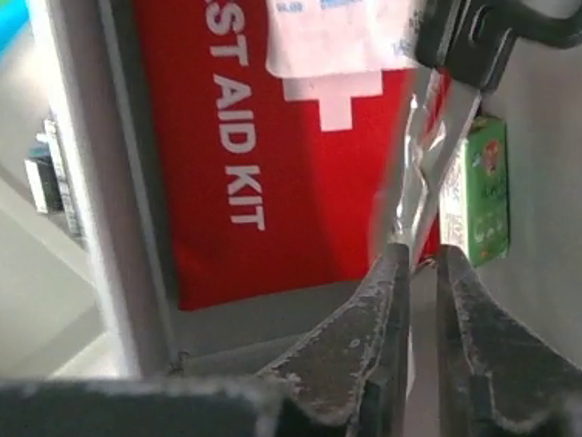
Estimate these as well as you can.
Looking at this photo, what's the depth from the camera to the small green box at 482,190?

262 mm.

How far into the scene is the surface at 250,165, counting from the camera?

257 mm.

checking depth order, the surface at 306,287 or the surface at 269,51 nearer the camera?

The surface at 269,51.

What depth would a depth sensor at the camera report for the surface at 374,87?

244 mm.

